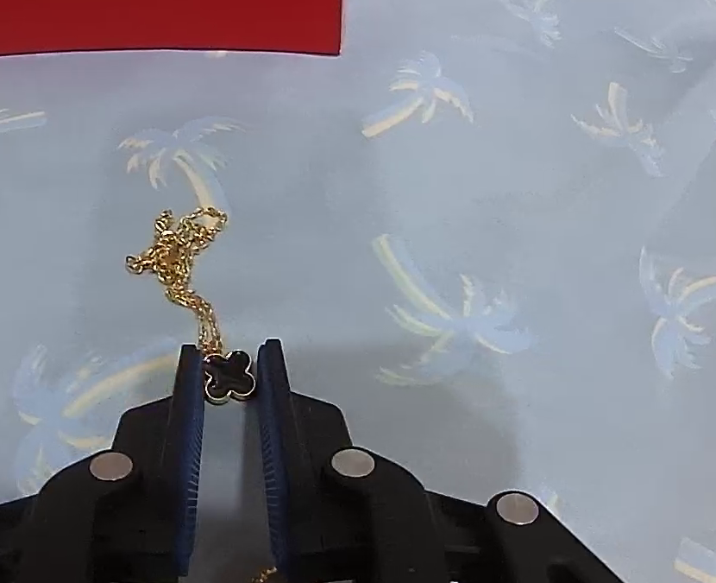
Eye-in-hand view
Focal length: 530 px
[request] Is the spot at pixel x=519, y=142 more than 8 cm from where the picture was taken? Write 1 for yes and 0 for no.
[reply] 1
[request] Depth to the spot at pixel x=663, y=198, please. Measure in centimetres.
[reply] 17.7
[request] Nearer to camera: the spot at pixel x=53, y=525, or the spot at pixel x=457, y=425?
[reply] spot at pixel x=53, y=525
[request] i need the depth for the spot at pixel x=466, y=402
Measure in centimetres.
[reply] 12.9
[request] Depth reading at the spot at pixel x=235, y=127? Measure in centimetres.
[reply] 17.5
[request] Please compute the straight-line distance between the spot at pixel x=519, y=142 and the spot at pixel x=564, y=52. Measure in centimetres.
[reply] 7.9
